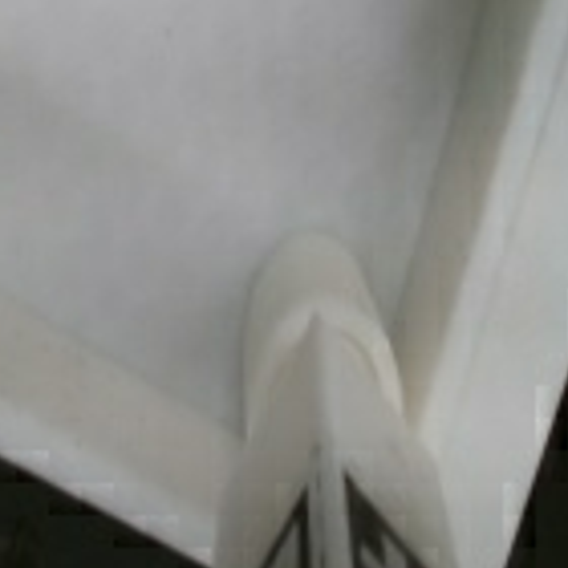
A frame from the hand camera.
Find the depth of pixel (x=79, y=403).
Looking through the camera, pixel (x=79, y=403) is about 13.9 centimetres away.
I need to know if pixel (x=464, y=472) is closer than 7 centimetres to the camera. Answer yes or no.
No.
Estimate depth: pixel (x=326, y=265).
Pixel (x=326, y=265) appears at a camera distance of 14.6 centimetres.
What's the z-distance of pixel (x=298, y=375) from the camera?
The camera is separated from pixel (x=298, y=375) by 10.7 centimetres.
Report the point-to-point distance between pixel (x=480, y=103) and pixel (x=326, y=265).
From pixel (x=480, y=103) to pixel (x=326, y=265) it is 3.9 centimetres.
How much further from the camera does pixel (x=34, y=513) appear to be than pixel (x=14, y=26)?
Pixel (x=34, y=513) sits deeper in the scene than pixel (x=14, y=26), by 2.4 centimetres.
